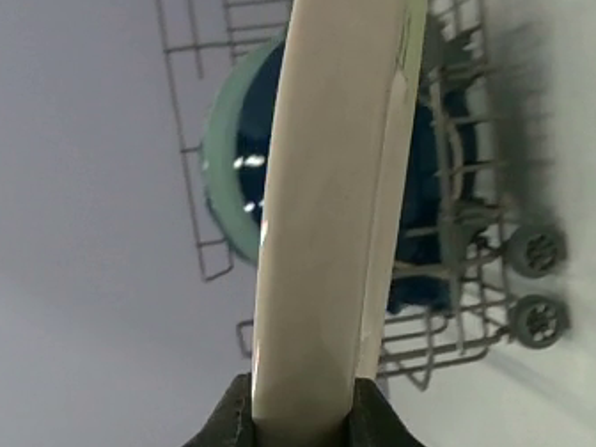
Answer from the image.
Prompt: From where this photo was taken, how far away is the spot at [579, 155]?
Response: 41.2 centimeters

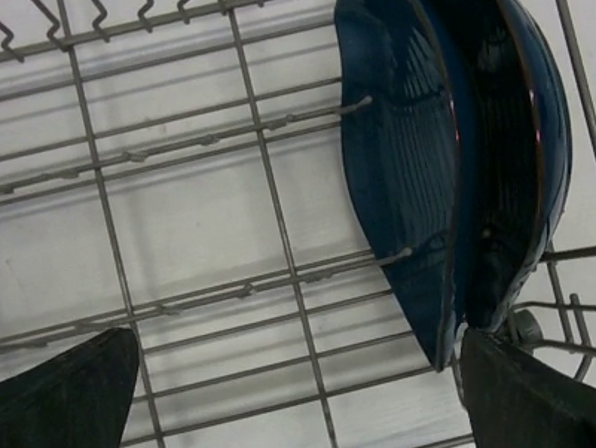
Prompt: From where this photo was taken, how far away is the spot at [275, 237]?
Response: 40.8 centimeters

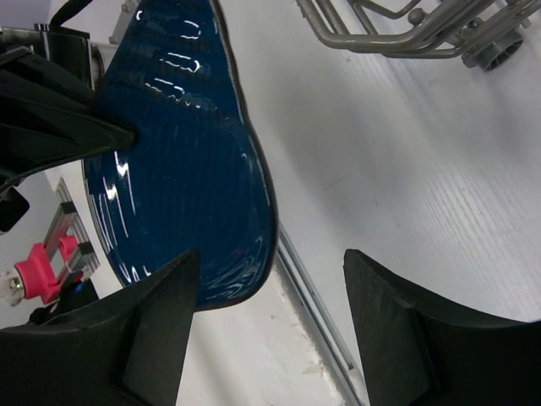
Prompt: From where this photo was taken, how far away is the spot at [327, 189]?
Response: 33.6 centimeters

